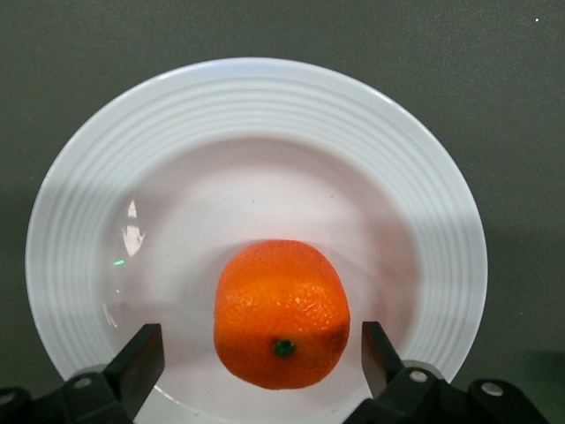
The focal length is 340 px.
Q: Compute the x-y correction (tool frame, no approach) needed to point the gripper at the plate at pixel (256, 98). Roughly is fine.
A: 0.00 m left, 0.11 m up.
Q: How far away is the orange from the hand's fingertips? Roughly is fine.
A: 0.04 m.
Q: Along the viewing direction, how far away is the plate? Roughly is fine.
A: 0.14 m.
